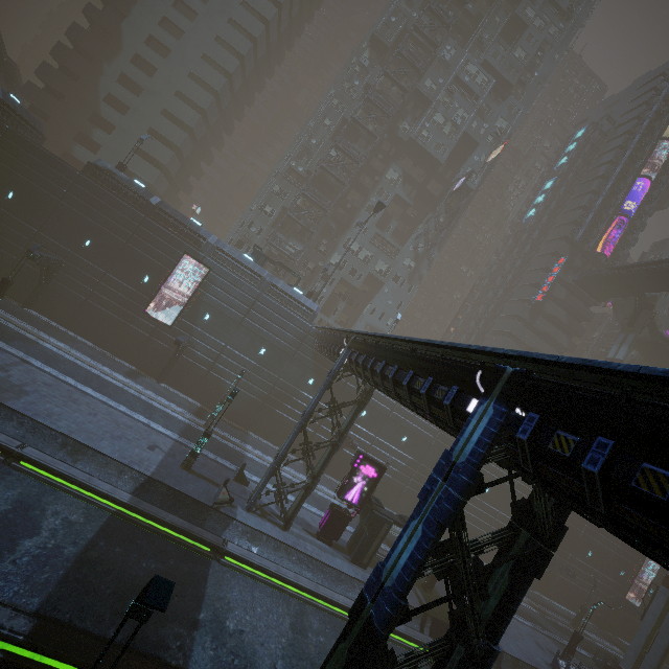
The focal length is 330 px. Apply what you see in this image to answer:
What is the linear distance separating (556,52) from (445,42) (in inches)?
769

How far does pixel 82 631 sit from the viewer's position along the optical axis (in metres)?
10.2

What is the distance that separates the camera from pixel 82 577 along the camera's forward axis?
38.5ft

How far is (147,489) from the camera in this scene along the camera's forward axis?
1698cm

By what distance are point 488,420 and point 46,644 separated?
502 inches

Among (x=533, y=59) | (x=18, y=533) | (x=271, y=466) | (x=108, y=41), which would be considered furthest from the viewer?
(x=533, y=59)

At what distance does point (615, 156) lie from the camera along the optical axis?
53.9 metres

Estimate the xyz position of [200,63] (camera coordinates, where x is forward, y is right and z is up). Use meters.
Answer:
(43.03, -17.28, 34.90)

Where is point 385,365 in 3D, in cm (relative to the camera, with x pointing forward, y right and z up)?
(1389, 211, -128)

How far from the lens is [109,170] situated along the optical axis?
1162 inches

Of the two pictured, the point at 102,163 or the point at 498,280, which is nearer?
the point at 102,163

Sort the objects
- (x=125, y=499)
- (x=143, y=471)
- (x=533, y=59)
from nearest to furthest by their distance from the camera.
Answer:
(x=125, y=499)
(x=143, y=471)
(x=533, y=59)

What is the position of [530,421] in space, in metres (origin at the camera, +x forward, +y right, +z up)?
(6.21, 3.64, -1.62)

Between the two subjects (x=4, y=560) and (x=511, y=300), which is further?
(x=511, y=300)

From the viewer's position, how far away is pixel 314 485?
2017 cm

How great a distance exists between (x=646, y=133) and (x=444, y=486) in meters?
77.3

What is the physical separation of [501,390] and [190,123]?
166ft

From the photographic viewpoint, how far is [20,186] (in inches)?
1094

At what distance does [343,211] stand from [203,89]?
77.3ft

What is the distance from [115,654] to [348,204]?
158 feet

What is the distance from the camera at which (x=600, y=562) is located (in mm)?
42469

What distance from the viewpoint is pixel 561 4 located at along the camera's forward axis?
176 ft

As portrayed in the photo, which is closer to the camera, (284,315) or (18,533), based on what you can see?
(18,533)
